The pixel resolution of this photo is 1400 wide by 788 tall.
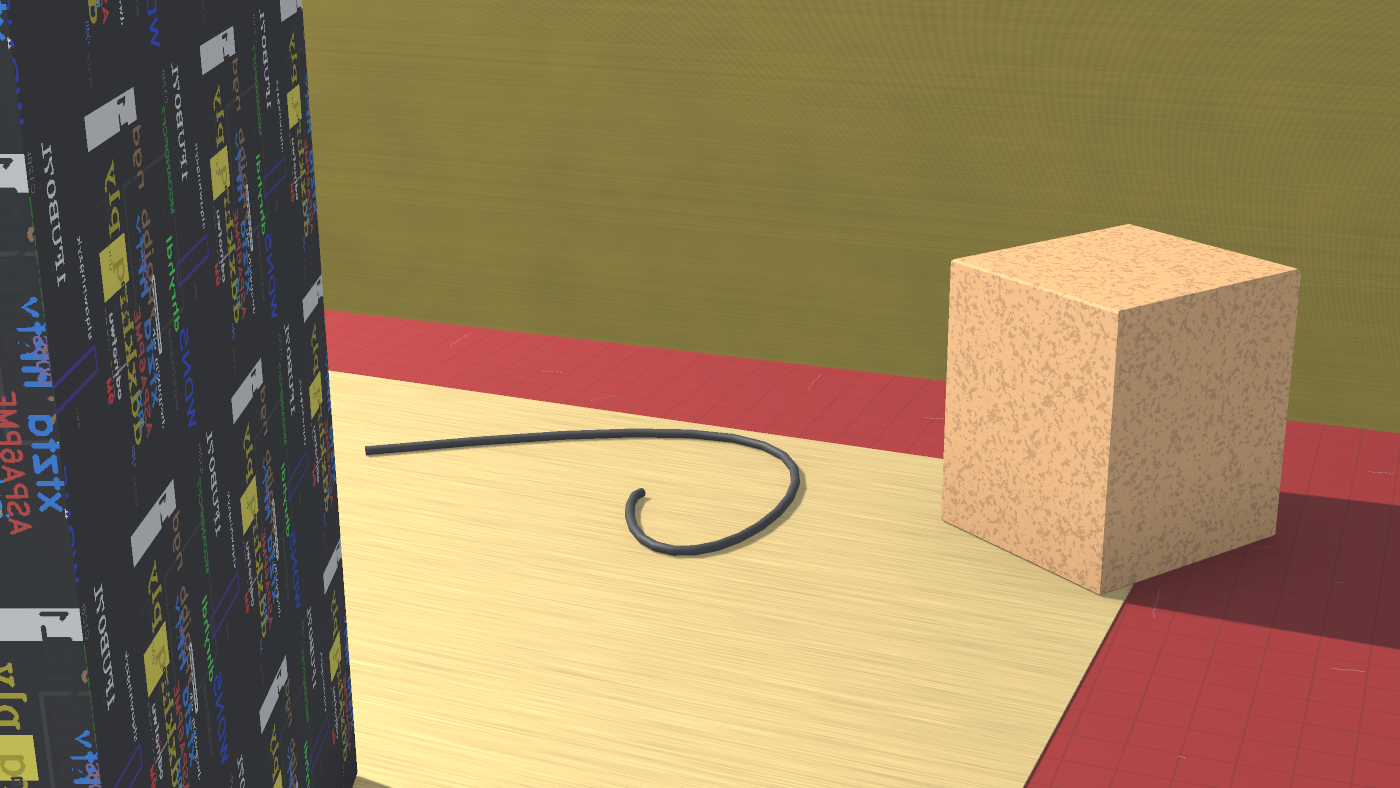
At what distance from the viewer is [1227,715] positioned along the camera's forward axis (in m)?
0.572

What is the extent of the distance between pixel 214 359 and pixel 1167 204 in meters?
0.732

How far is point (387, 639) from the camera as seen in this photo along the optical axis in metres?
0.621

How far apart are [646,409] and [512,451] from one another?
7.4 centimetres

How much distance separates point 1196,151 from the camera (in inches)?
39.86

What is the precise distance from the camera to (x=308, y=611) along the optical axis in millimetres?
476

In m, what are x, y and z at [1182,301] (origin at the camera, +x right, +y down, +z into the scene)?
(0.158, -0.030, 0.632)

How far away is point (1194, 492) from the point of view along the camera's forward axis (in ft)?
2.173

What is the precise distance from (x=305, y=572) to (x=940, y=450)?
14.40 inches

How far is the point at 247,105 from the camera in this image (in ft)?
1.365

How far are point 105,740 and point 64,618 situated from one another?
2.5 cm

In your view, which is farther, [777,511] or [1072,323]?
[777,511]

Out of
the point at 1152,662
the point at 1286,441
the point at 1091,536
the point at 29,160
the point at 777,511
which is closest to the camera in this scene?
the point at 29,160

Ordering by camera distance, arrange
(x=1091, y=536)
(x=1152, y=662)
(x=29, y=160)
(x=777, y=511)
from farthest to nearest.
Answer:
(x=777, y=511) > (x=1091, y=536) > (x=1152, y=662) > (x=29, y=160)

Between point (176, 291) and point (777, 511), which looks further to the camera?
point (777, 511)

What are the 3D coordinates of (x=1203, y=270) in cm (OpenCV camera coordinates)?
(17.2, -4.2, 66.2)

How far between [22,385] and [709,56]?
0.832m

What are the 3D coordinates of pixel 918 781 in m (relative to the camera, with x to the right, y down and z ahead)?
(0.061, 0.107, 0.535)

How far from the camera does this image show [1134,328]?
24.49 inches

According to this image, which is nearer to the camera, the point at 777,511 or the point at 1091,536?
the point at 1091,536

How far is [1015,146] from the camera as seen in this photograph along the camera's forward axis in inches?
41.23

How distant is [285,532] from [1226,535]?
1.190ft

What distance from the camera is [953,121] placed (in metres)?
1.056
